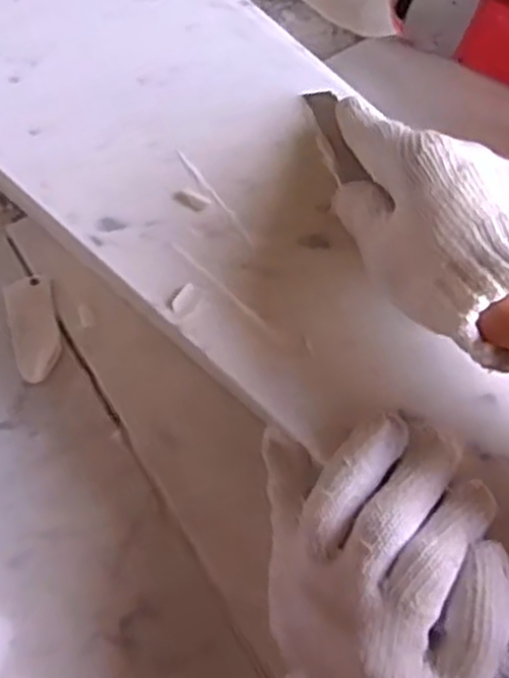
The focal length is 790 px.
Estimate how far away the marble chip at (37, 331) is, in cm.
43.4
